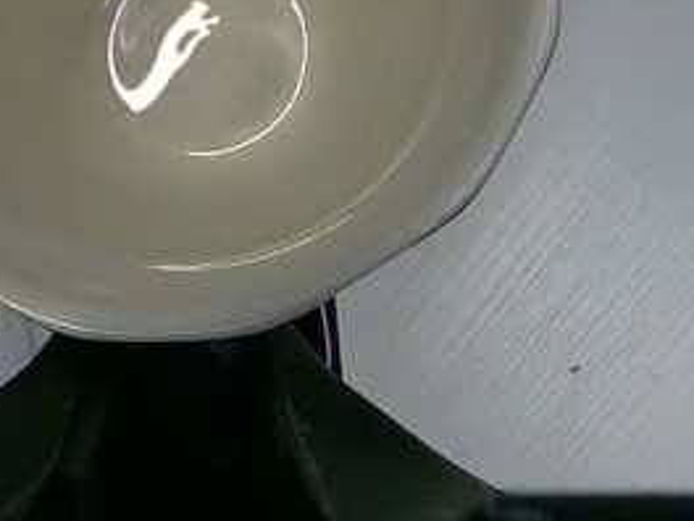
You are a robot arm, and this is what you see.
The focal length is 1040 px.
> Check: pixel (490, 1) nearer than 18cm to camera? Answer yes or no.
Yes.
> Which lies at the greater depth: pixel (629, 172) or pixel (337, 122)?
Pixel (629, 172) is further.
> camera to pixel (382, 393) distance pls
33.9cm, roughly.
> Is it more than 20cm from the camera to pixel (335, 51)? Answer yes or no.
No.
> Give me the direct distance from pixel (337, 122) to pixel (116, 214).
Somewhere around 3.2cm.
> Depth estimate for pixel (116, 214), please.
Approximately 12.9cm.
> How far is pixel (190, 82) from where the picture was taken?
Around 14.2cm.
